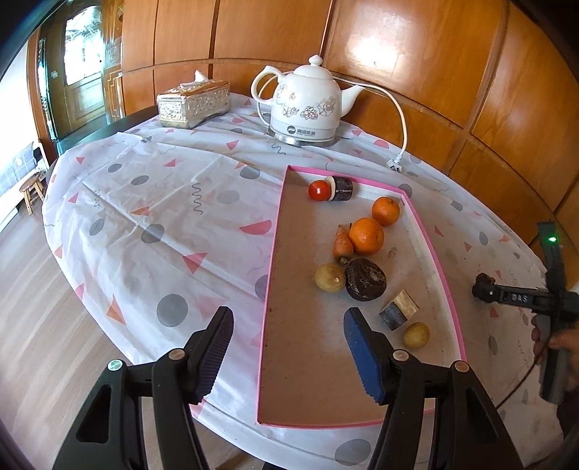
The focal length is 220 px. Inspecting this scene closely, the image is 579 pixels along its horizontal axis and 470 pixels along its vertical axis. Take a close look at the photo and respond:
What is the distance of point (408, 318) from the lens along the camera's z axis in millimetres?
172

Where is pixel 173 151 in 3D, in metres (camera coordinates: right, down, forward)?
(-0.222, -0.194, 0.357)

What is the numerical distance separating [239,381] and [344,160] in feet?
1.26

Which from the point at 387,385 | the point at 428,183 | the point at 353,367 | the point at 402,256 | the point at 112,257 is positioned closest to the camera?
the point at 387,385

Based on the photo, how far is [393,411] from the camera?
4.6 centimetres

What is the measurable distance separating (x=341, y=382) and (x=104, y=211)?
0.36 meters

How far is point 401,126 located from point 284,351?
0.54 meters

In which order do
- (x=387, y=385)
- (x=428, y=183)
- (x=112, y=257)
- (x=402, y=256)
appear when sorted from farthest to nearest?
(x=428, y=183)
(x=402, y=256)
(x=112, y=257)
(x=387, y=385)

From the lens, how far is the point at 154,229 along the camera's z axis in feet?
0.75

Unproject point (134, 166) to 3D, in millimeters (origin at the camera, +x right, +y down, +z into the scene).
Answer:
(-284, -158, 319)

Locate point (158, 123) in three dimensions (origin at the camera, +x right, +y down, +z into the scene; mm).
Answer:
(-357, -353, 461)

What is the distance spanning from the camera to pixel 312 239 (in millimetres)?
251

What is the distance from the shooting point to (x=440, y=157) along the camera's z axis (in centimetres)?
42.2

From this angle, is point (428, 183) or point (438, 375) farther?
point (428, 183)

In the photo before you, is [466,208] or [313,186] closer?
[313,186]

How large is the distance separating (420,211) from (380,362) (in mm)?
354

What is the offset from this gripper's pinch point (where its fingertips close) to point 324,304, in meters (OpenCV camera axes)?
(0.034, 0.014, 0.070)

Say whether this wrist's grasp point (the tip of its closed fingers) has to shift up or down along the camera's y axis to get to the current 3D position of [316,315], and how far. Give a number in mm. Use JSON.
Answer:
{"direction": "down", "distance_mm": 22}

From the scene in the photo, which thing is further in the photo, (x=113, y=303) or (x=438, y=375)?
(x=113, y=303)

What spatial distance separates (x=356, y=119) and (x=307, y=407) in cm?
58.5

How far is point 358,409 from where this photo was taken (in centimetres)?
14.0

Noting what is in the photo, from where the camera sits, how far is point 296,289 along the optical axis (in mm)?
207

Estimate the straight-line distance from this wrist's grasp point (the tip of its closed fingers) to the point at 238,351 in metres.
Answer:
0.07

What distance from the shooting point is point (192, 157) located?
343 millimetres

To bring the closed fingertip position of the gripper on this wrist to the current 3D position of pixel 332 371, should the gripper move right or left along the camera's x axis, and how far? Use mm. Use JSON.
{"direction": "right", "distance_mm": 37}

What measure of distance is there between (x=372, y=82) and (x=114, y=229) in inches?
23.18

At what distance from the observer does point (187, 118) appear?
1.366 feet
